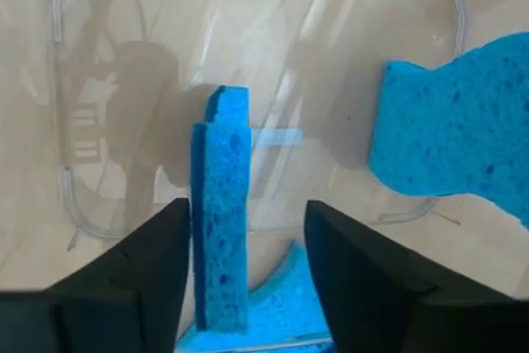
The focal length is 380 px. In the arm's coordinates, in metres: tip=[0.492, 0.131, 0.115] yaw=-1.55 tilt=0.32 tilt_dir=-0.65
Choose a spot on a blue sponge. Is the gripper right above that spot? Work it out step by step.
Blue sponge: pixel (480, 127)
Going straight down, the gripper lands at: (250, 223)
Offset right in the picture ≈ 0.102 m
Offset up in the picture ≈ 0.028 m
Picture right, in the arm's axes = (cos(yaw), sin(yaw)) = (cos(-1.55), sin(-1.55)) = (0.021, -1.000)
Picture up, in the arm's axes = (-sin(yaw), cos(yaw)) = (1.000, 0.021)
Move = offset right × picture right + offset up × picture up = 0.102 × (0.021, -1.000) + 0.028 × (1.000, 0.021) = (0.030, -0.101) m
New position = tip + move = (0.492, 0.131) + (0.030, -0.101) = (0.522, 0.030) m
Length of the move = √(0.030² + (-0.101)²) = 0.105 m
Lined up (within 0.02 m)? 0.105 ≥ 0.02, so no
